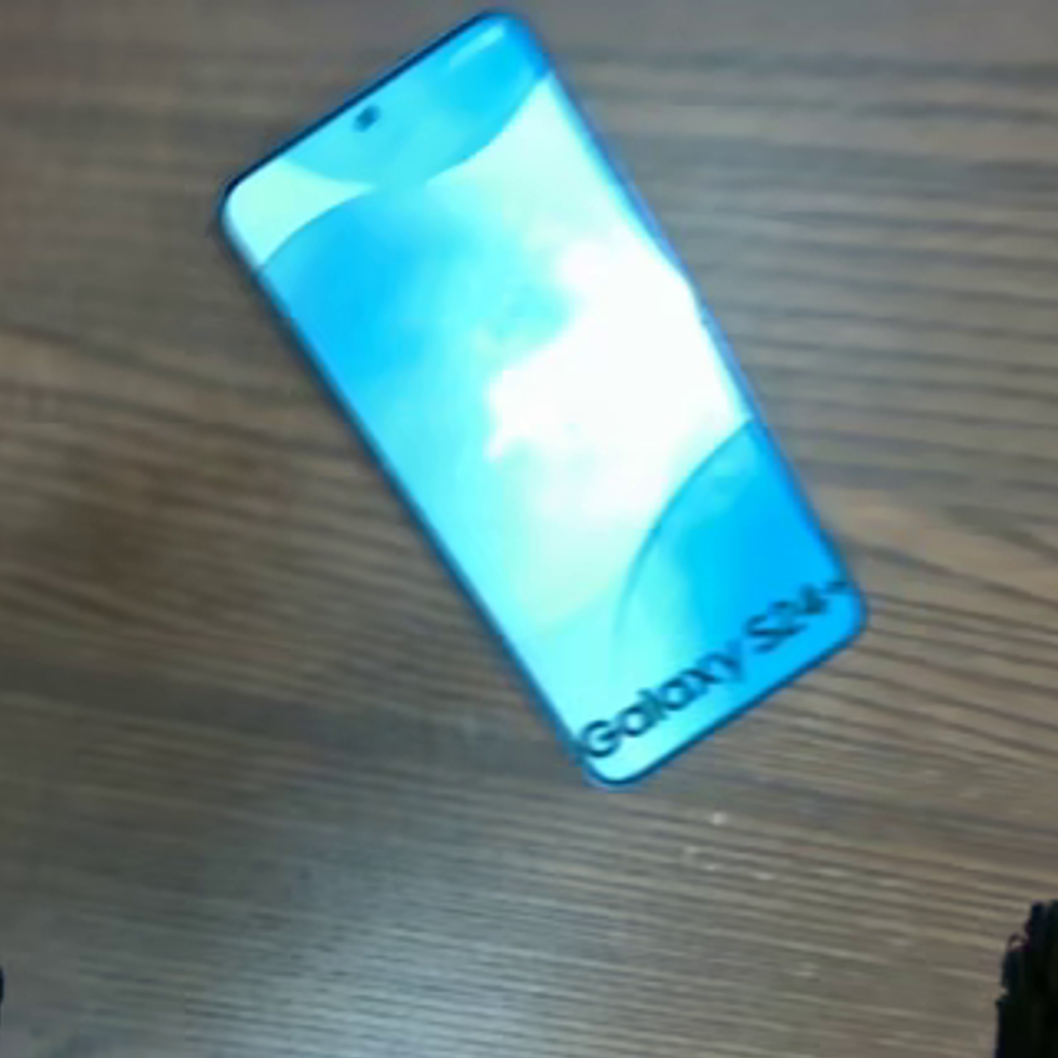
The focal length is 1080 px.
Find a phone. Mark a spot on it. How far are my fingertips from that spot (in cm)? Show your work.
Where the fingertips would meet: at (494, 978), depth ≈ 9.5 cm
Phone: at (441, 229), depth ≈ 22.3 cm
Ahead = object depth - fingertip depth = 22.3 - 9.5 = 12.8 cm
Right of the fingertips ≈ -1.2 cm
Down from the fingertips ≈ -11.0 cm
Distance = sqrt(ahead^2 + right^2 + down^2) = sqrt(12.8^2 + (-1.2)^2 + (-11.0)^2) = 16.9 cm
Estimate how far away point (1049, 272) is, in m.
0.246
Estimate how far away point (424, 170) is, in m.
0.220
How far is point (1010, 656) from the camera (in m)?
0.263
